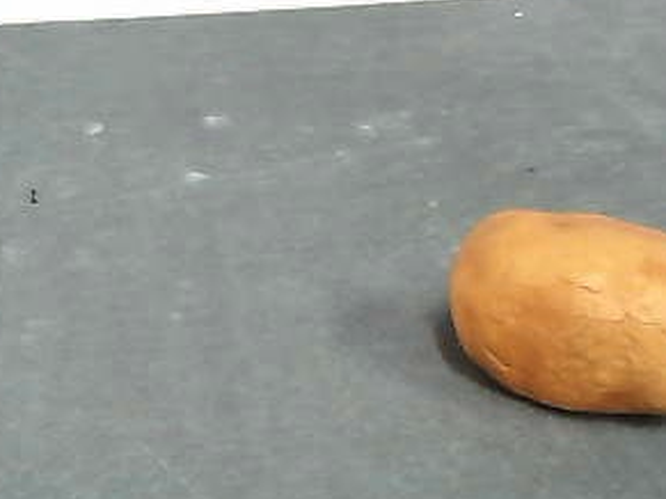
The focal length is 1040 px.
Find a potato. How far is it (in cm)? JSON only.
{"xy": [600, 312], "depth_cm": 30.5}
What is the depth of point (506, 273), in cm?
32.2
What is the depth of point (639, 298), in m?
0.304
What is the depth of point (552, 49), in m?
0.624
